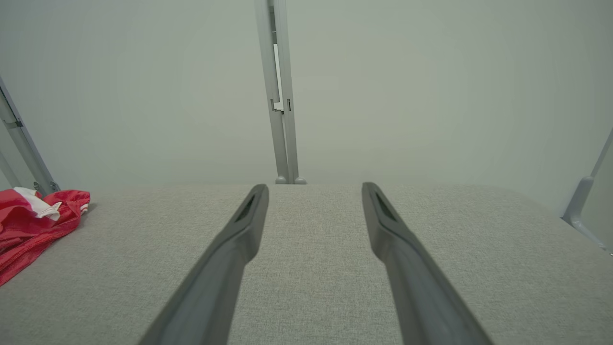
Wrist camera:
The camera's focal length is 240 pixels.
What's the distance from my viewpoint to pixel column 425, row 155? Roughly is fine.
about 738 mm
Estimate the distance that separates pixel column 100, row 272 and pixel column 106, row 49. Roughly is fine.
about 749 mm
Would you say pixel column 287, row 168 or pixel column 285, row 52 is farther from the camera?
pixel column 287, row 168
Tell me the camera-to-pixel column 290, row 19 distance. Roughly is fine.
about 624 mm
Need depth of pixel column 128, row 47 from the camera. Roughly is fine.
about 701 mm
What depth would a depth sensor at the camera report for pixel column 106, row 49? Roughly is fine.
about 711 mm
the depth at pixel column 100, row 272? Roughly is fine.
about 300 mm
